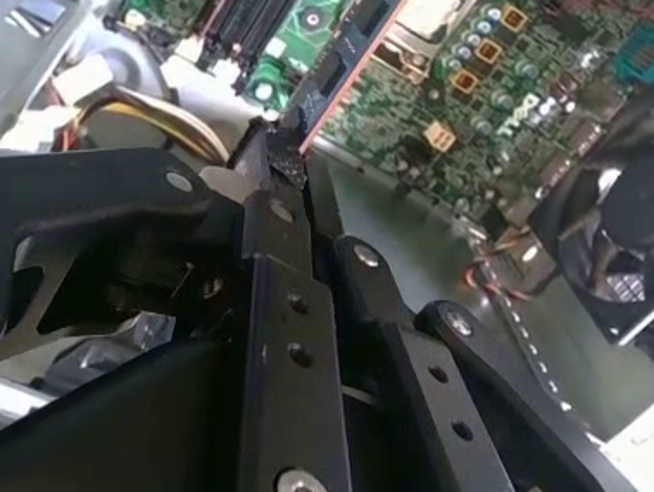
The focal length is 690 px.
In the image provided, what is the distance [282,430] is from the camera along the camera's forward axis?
71 mm

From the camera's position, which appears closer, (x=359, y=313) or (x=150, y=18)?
(x=359, y=313)

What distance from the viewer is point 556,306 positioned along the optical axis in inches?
13.19

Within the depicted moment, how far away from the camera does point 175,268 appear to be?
4.33 inches

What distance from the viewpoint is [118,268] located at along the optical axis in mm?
104

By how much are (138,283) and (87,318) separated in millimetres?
11

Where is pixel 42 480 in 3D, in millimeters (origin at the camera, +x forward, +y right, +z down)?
(60, -25, 21)

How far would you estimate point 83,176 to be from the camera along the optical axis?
9.5 cm

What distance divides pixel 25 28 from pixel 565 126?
27.4cm

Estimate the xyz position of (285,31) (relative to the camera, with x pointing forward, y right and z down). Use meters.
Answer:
(0.326, -0.020, -0.104)

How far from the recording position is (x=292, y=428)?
72 millimetres

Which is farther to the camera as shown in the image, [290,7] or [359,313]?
[290,7]

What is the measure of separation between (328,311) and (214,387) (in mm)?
21

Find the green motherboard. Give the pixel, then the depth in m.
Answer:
[570,14], 0.339 m

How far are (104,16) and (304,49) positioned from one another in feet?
0.320

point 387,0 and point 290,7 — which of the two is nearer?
point 387,0

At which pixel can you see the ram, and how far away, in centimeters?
[385, 11], 15.4 centimeters

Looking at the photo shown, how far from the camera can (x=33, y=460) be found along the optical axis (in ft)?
0.201

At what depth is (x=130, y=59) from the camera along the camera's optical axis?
334mm
